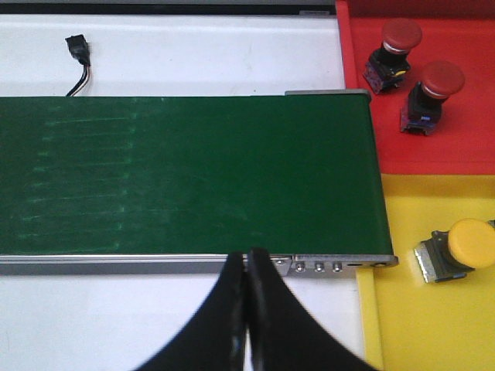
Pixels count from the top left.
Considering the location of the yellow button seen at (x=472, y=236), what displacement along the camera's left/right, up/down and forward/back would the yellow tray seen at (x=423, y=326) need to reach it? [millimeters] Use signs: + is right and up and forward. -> (16, 84, -43)
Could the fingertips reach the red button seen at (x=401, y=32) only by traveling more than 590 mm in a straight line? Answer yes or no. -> No
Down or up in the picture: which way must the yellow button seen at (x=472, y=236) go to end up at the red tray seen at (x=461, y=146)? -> up
